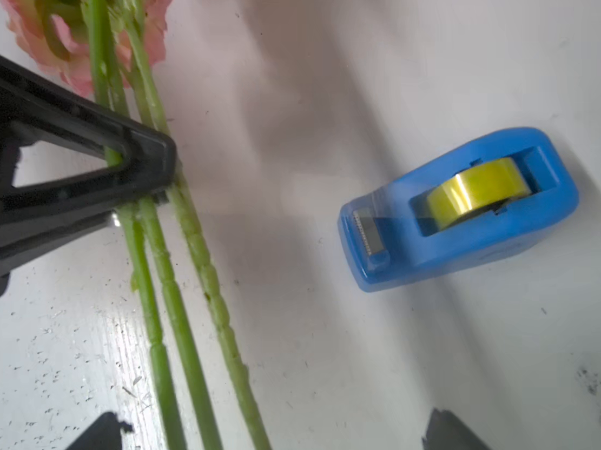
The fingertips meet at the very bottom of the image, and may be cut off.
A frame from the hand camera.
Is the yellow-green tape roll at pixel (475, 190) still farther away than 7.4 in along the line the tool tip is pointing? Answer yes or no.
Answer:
no
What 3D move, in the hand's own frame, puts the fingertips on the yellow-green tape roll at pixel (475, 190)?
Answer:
right 3.8 in, up 0.8 in, forward 4.1 in
